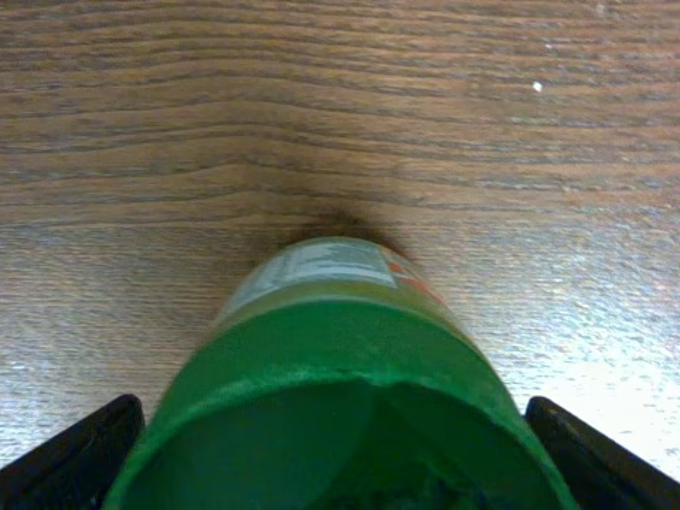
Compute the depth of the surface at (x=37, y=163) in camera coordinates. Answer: 13.0 centimetres
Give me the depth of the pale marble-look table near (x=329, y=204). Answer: I can't see the pale marble-look table here.
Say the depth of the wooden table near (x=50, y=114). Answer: 12.7 centimetres
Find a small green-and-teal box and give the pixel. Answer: I don't see any small green-and-teal box in this image.
